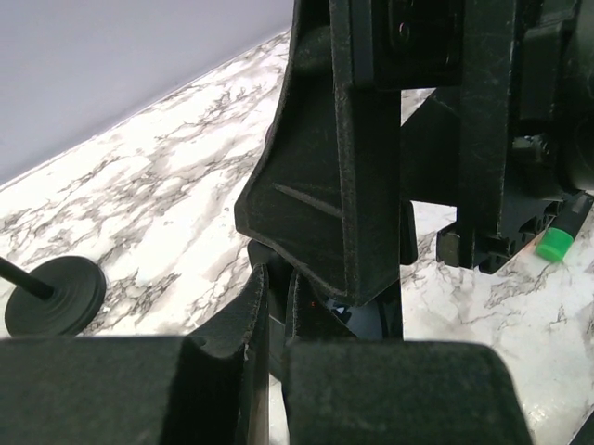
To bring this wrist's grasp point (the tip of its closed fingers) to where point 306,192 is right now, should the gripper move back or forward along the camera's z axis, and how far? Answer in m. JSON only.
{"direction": "back", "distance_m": 0.036}

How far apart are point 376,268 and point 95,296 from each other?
418 millimetres

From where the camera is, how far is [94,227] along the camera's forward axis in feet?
1.610

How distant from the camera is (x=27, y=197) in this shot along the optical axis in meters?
0.539

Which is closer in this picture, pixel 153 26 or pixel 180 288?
pixel 180 288

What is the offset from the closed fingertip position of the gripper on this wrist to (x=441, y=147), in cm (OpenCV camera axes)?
(7.0, -5.4, 1.3)

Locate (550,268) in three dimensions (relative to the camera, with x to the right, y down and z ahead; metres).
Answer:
(0.270, 0.044, 0.387)

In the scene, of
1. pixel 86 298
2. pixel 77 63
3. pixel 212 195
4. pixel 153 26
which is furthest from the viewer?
pixel 153 26

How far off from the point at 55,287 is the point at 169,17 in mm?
448

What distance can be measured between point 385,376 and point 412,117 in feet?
0.519

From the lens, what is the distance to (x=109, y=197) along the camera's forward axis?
519 mm

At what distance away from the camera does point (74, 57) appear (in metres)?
0.531

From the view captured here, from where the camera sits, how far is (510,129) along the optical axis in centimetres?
7.6

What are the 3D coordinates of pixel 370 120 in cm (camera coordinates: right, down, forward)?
(1.6, -2.4, 8.1)

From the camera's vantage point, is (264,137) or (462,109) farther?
(264,137)

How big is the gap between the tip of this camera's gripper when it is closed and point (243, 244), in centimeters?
30.6

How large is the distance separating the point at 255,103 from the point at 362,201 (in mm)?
560

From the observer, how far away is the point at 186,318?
402mm

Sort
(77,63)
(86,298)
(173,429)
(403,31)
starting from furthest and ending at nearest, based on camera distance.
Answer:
(77,63), (86,298), (403,31), (173,429)

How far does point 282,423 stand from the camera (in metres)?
0.065

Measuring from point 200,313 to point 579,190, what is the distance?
1.242 ft

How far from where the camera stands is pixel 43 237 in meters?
0.491

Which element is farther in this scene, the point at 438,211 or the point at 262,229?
the point at 438,211

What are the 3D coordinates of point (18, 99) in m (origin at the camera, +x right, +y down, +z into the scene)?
(-0.406, -0.183, 0.517)

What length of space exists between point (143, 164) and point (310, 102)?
0.513 m

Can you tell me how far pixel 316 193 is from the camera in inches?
4.35

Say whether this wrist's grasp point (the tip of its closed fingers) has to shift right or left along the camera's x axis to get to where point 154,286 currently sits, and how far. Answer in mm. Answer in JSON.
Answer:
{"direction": "left", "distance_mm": 166}
